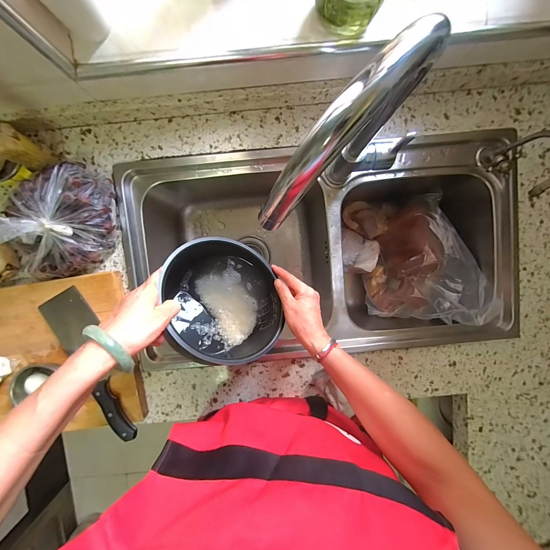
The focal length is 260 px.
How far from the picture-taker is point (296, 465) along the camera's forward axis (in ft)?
0.79

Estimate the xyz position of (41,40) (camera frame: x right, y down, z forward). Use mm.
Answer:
(-289, -290, 323)

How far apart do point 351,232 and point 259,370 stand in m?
0.40

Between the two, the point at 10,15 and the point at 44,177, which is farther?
the point at 44,177

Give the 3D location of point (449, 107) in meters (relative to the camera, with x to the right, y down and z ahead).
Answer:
(0.320, -0.308, 0.480)

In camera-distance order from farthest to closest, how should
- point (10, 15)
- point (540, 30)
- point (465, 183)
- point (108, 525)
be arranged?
point (465, 183) > point (540, 30) > point (10, 15) > point (108, 525)

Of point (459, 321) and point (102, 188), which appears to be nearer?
point (102, 188)

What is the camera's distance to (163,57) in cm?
38.1

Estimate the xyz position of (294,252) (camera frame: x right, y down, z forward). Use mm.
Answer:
(52, -59, 700)

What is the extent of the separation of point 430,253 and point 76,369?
24.62 inches

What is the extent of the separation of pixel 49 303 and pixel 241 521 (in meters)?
0.51

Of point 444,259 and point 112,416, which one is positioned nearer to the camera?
point 112,416

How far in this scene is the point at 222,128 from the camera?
48.0 cm

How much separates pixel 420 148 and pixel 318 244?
28.9cm

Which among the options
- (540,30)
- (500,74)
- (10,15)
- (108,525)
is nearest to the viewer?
(108,525)

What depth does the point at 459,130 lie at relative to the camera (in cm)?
48.3

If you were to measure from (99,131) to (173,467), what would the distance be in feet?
1.81

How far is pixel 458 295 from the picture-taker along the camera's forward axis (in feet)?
1.76

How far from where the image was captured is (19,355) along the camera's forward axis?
1.614 feet

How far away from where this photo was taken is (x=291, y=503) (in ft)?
0.65

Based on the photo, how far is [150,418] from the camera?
52.8cm

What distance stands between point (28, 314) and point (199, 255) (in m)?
0.33

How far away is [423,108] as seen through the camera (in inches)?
18.87
